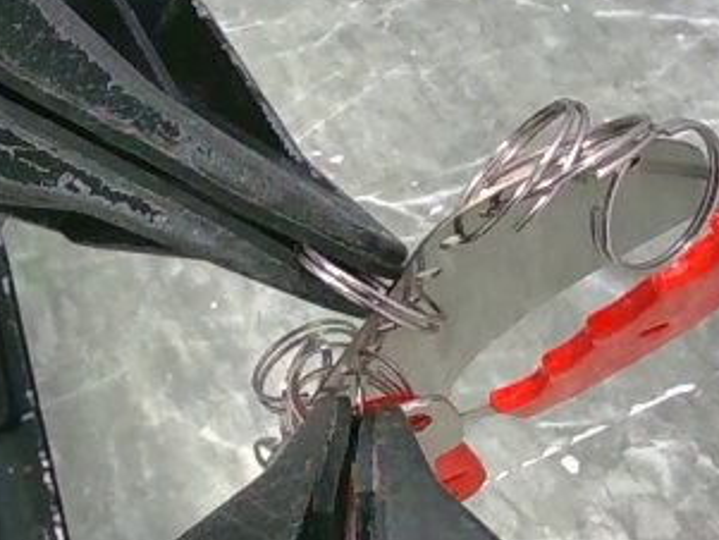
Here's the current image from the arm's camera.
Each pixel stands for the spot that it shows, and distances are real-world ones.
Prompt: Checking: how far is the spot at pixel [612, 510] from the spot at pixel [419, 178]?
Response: The actual distance between the spot at pixel [612, 510] and the spot at pixel [419, 178] is close to 0.193 metres.

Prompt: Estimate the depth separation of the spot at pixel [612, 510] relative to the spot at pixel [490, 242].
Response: Behind the spot at pixel [490, 242], at a greater camera distance, sits the spot at pixel [612, 510], by 0.250 metres.

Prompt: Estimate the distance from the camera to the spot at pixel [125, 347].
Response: From the look of it, the spot at pixel [125, 347] is 0.522 metres from the camera.

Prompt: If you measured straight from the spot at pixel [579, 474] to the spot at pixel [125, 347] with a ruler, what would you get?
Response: As the crow flies, the spot at pixel [579, 474] to the spot at pixel [125, 347] is 0.257 metres.

